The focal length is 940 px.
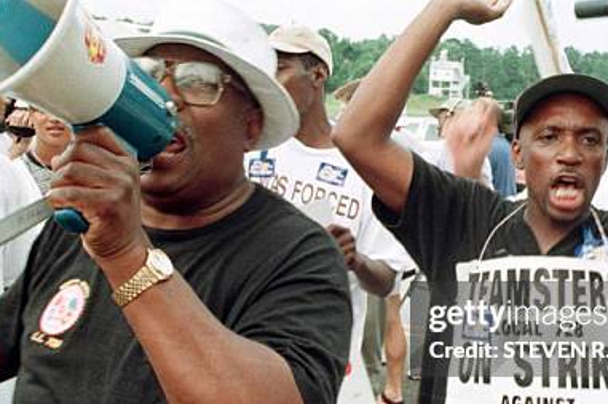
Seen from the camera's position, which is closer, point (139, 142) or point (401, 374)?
point (139, 142)

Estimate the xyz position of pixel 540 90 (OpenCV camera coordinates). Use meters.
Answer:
(0.58, -0.27, 2.30)

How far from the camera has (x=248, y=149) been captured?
6.51 ft

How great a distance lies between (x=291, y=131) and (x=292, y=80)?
198cm

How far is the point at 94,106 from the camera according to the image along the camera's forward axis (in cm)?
128

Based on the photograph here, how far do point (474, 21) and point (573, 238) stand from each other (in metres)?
0.58

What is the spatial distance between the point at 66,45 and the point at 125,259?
0.30 metres

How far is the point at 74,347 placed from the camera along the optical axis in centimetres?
169

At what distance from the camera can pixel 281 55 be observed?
4.06 metres

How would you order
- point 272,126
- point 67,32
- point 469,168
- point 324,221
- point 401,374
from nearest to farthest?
point 67,32
point 272,126
point 469,168
point 324,221
point 401,374

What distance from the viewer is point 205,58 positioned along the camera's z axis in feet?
5.95

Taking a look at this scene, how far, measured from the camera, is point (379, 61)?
2.39 m

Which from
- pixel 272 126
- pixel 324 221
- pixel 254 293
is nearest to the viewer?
pixel 254 293

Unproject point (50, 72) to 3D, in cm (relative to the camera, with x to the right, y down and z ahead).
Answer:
(-32, -16, 122)

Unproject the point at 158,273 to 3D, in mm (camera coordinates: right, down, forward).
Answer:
(-204, 101, 1327)

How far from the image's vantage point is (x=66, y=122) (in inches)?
51.3

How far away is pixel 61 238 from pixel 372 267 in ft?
6.46

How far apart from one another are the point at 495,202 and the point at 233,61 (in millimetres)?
884

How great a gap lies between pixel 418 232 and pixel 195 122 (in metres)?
0.79

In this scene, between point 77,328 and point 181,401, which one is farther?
point 77,328

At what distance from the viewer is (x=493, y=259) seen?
223cm

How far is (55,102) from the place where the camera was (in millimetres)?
1249
